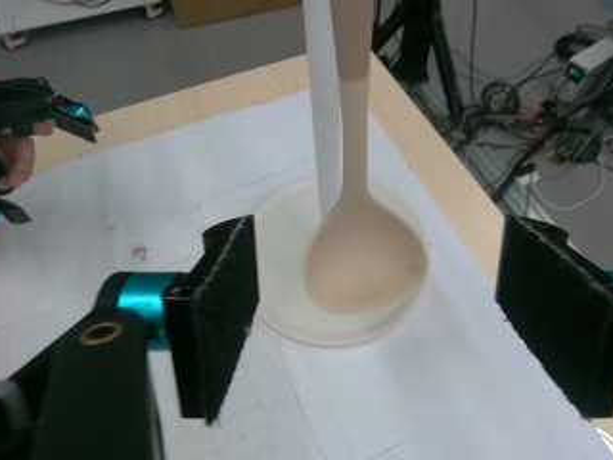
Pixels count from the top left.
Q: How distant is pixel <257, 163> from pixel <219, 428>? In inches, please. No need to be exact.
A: That's roughly 12 inches.
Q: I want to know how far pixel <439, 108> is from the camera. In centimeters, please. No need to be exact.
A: About 149 centimeters from the camera.
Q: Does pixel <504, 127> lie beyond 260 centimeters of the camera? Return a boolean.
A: False
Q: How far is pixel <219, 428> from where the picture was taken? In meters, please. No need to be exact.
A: Around 0.38 meters.
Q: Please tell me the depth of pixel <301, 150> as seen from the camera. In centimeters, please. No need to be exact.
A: Depth: 55 centimeters.
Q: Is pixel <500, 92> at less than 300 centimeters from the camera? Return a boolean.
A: True
